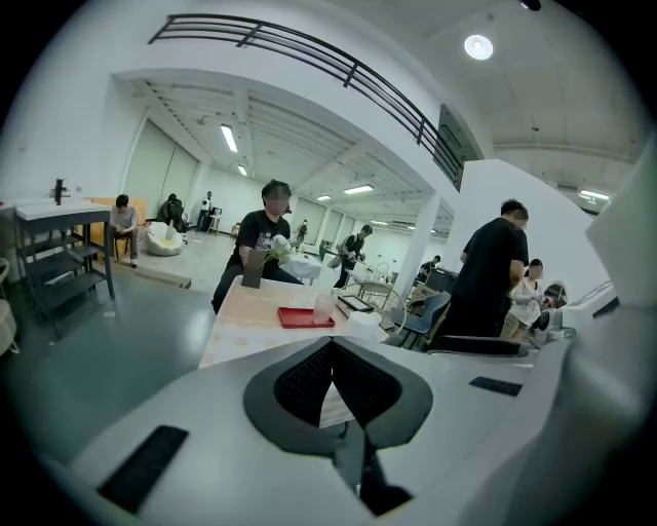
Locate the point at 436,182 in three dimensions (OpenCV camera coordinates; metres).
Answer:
(1.983, -1.483, 2.349)

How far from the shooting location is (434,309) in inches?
44.85

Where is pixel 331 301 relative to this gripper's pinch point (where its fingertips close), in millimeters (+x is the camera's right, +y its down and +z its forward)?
(-4, 85, 420)

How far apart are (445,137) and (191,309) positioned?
16.608 ft

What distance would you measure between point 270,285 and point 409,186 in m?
3.72

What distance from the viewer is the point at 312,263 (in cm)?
241.8

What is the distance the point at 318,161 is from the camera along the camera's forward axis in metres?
3.27

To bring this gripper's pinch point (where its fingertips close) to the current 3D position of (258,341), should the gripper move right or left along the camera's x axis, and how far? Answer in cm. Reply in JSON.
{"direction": "left", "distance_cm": 19.3}

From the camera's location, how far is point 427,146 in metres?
2.23

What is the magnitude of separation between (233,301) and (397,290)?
2731 millimetres

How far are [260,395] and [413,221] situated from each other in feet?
16.99

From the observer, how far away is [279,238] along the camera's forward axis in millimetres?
703

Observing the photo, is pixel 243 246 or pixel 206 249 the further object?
pixel 206 249

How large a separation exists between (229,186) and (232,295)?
18.527ft

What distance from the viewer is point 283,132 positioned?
230.2 cm

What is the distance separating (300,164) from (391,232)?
3.63 metres

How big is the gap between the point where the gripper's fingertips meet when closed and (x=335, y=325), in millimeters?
483

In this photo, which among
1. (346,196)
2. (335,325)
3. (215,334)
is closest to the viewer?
(215,334)

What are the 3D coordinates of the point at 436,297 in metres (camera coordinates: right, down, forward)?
(1.086, 0.360, 1.371)

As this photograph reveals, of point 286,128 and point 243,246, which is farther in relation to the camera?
point 286,128

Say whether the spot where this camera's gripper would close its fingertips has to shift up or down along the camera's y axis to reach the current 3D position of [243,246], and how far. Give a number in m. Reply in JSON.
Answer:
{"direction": "up", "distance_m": 0.161}

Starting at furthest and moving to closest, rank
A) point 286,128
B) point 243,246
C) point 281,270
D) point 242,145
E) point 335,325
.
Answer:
point 242,145
point 286,128
point 281,270
point 243,246
point 335,325

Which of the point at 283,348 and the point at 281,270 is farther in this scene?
the point at 281,270

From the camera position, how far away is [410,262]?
261.7cm

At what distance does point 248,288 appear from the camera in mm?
624

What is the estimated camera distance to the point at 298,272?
2313 millimetres

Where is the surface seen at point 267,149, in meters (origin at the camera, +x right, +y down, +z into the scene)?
(-1.493, -2.696, 3.069)
